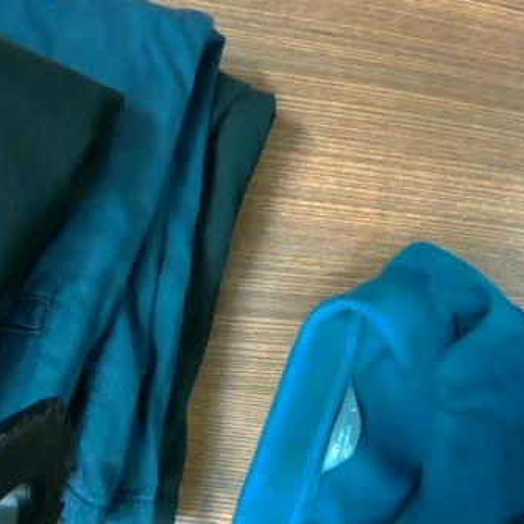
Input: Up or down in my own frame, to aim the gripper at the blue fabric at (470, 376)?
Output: down
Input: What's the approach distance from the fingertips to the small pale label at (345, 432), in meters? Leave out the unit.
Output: 0.130
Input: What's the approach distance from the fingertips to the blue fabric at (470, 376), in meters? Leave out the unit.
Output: 0.131
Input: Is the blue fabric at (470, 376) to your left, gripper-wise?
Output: no
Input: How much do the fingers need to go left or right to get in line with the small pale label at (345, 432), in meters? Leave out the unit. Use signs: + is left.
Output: -0.014
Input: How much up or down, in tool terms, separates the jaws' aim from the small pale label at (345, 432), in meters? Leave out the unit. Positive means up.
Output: -0.139
